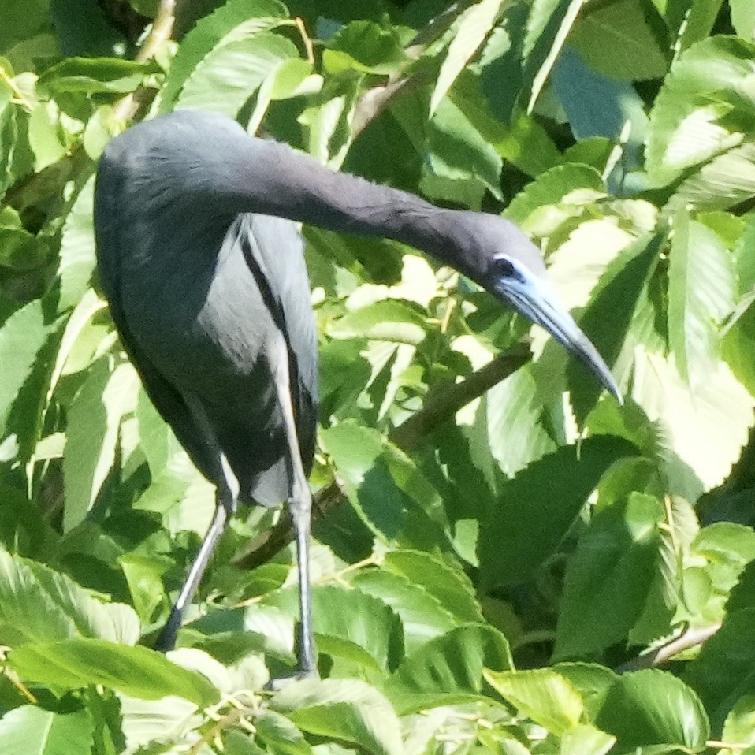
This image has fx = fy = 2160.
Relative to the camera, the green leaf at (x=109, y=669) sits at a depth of 37.3 inches.
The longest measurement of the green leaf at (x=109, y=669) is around 3.6 inches.
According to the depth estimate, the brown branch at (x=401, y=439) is 50.8 inches from the camera.
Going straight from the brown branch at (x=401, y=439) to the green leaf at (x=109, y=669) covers 14.8 inches.
